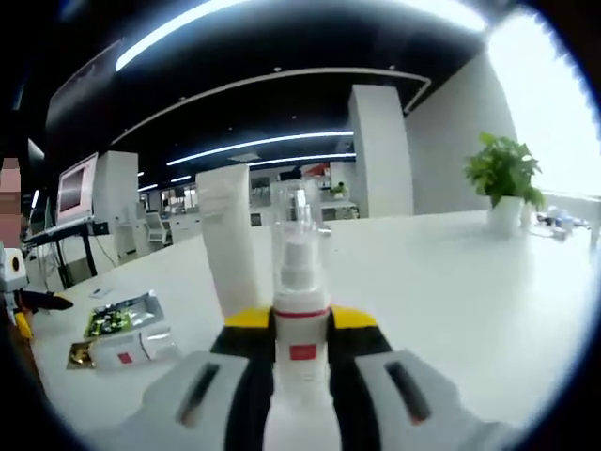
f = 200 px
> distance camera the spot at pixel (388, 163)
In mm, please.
2413 mm.
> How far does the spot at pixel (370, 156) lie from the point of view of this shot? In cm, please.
243.9 cm.
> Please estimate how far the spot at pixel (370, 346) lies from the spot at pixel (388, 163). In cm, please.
275.9 cm.
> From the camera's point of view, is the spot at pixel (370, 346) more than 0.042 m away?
Yes.
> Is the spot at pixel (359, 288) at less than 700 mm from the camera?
Yes.
